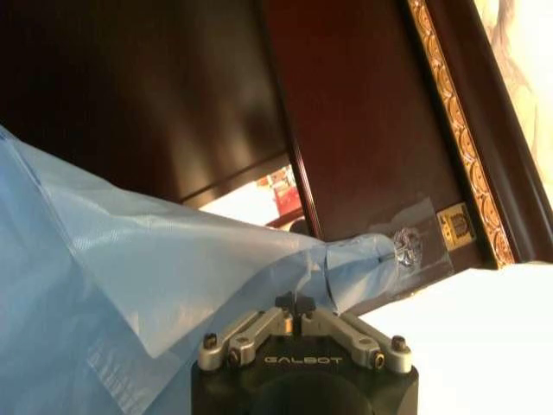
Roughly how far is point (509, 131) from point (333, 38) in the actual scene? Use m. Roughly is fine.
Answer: I'd say 0.17 m.
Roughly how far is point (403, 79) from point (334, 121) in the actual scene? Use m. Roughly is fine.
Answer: I'd say 0.07 m.
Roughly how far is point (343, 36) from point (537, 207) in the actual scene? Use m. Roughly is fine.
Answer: I'd say 0.20 m.
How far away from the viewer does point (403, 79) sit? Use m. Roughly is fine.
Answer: That's 0.27 m.
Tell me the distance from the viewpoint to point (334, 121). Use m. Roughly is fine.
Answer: The depth is 0.27 m.
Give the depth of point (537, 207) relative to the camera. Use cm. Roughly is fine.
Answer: Its depth is about 22 cm.
